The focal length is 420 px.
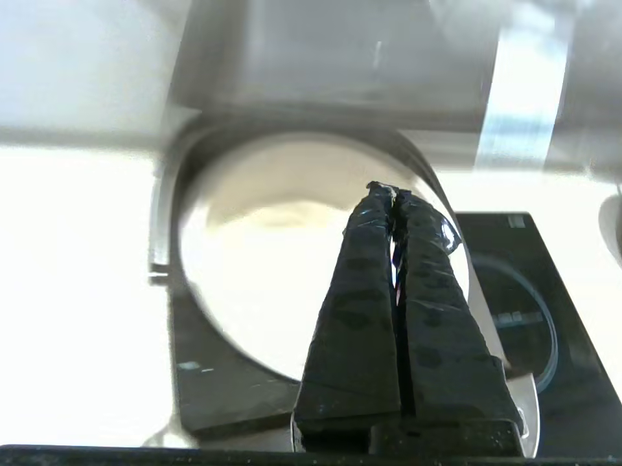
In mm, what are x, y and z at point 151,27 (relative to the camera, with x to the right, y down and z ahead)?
(-142, -184, 393)

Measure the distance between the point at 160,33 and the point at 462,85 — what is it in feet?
1.12

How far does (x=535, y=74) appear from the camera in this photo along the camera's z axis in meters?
0.51

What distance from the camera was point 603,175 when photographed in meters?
0.75

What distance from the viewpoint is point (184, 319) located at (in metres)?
0.29

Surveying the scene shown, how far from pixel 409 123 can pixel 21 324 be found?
477 millimetres

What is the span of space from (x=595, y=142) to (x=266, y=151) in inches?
23.01

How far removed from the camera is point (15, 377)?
384 millimetres

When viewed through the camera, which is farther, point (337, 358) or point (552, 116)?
point (552, 116)

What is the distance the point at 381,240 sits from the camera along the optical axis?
0.338 feet

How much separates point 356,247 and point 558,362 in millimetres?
567

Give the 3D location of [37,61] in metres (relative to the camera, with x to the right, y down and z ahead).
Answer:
(-0.245, -0.155, 0.404)

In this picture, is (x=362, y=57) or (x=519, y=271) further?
(x=519, y=271)

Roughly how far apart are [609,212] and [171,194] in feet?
2.54

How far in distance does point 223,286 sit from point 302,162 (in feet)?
0.49

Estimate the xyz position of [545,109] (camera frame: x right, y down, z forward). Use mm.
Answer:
(330, -175, 565)

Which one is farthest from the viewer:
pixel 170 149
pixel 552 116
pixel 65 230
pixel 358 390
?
pixel 552 116

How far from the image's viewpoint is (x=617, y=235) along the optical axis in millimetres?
707

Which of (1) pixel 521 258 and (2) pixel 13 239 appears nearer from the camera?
(2) pixel 13 239

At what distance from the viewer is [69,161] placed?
1.627 feet

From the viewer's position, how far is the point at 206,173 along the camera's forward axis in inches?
13.76

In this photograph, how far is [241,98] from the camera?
47.3cm

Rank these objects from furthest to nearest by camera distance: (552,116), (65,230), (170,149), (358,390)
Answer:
(552,116), (65,230), (170,149), (358,390)
